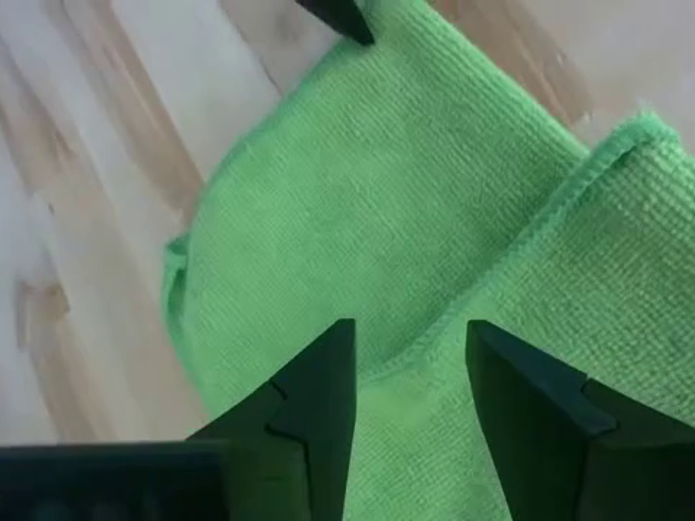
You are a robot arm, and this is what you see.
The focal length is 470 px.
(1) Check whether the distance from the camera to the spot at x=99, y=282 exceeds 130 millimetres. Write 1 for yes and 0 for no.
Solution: 1
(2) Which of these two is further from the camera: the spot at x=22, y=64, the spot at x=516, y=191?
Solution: the spot at x=22, y=64
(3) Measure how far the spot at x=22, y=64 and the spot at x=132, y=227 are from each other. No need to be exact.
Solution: approx. 119 millimetres
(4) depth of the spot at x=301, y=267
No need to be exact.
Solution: approx. 169 millimetres
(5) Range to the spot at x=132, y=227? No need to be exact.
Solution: approx. 207 millimetres
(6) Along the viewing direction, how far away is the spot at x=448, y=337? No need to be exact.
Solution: approx. 138 millimetres
